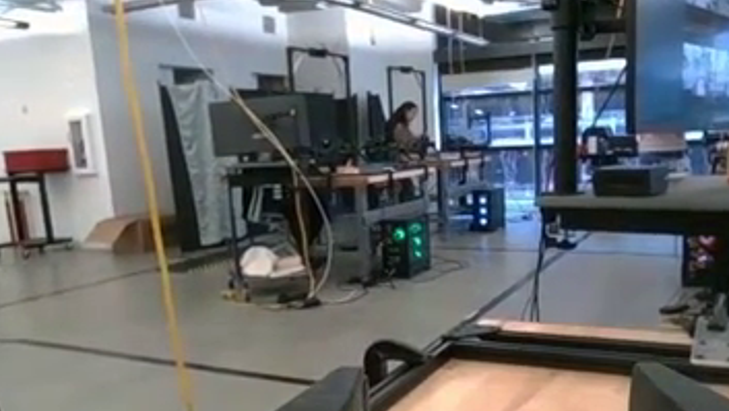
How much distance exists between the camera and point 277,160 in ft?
16.559

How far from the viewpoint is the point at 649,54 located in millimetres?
1090

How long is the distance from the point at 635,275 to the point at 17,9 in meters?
5.590

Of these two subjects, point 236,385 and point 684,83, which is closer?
point 684,83

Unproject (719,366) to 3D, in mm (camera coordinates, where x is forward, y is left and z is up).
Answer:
(661, -376, -169)

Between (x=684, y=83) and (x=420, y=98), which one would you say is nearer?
(x=684, y=83)

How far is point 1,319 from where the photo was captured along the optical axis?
467.9 cm

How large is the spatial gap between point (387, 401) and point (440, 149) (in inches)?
209.54

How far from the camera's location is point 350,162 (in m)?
5.455

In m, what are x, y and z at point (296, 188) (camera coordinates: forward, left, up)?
(5.038, 0.487, 0.111)

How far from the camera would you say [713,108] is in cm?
127.5

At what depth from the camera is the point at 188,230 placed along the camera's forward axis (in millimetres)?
6328

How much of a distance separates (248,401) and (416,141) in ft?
10.879

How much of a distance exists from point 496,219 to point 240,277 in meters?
2.412

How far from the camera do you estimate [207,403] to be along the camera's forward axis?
9.810ft

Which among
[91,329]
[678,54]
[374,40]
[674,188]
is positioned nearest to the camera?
[678,54]

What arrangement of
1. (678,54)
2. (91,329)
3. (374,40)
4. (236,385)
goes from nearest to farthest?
(678,54)
(236,385)
(91,329)
(374,40)

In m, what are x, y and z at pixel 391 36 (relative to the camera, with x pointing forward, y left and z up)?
(6.172, -0.259, 1.504)

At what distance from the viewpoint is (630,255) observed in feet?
16.165

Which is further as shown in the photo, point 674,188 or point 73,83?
point 73,83

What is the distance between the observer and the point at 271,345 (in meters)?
3.735

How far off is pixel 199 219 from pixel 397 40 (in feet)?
7.936

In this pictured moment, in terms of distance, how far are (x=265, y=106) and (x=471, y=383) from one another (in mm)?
4461
